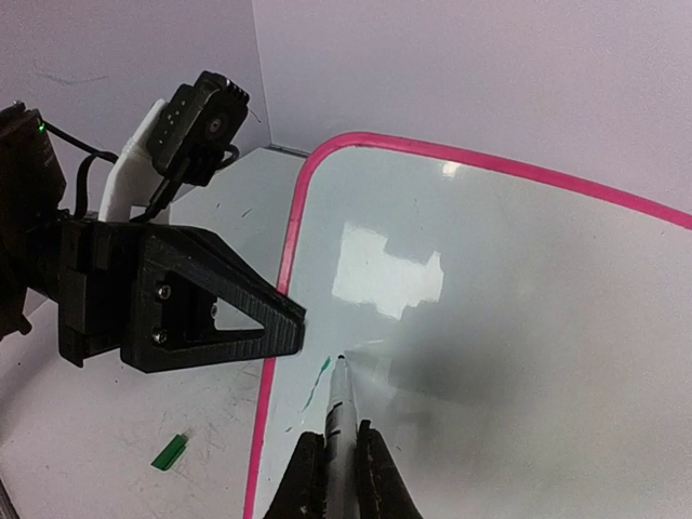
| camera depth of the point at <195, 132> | 14.9 centimetres |
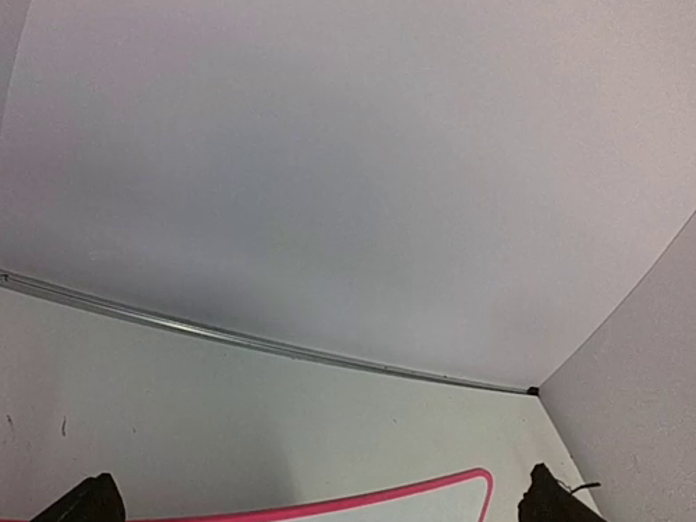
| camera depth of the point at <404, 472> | 64.9 centimetres |
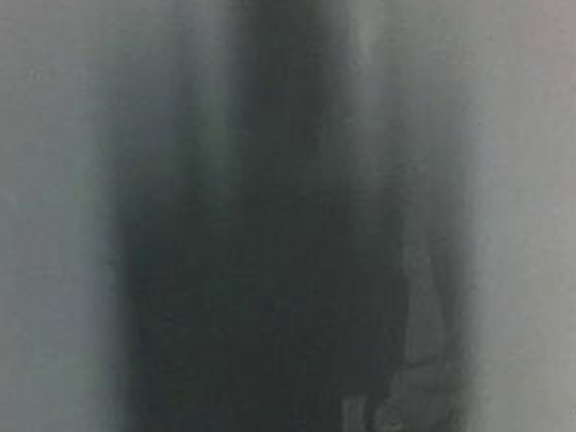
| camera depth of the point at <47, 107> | 10.1 centimetres |
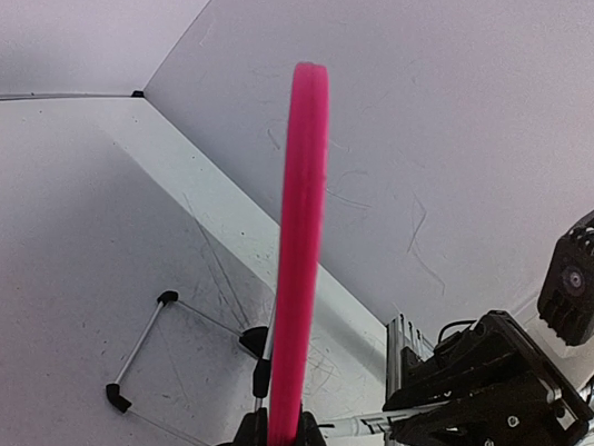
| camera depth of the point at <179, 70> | 75.2 centimetres |
